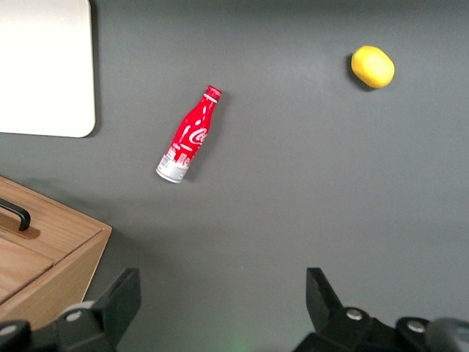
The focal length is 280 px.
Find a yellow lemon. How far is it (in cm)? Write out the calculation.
Location: (372, 67)
Opposite edges: (356, 50), (388, 83)
Apparent size = sqrt((388 - 356)**2 + (83 - 50)**2) = 46 px
Real size ~ 8.1 cm
Distance from the camera = focal length * real size / apparent size = 280 * 8.1 / 46 = 49.3 cm
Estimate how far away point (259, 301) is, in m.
0.622
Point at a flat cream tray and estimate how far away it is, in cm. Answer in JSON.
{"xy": [45, 70], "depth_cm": 52.8}
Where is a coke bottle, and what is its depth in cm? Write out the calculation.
Location: (188, 136)
Opposite edges: (166, 179), (216, 88)
Apparent size = sqrt((216 - 166)**2 + (179 - 88)**2) = 104 px
Real size ~ 19.2 cm
Distance from the camera = focal length * real size / apparent size = 280 * 19.2 / 104 = 51.7 cm
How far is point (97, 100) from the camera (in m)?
0.540
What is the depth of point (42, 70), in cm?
52.8
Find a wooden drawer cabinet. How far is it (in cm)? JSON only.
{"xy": [45, 254], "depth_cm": 42.9}
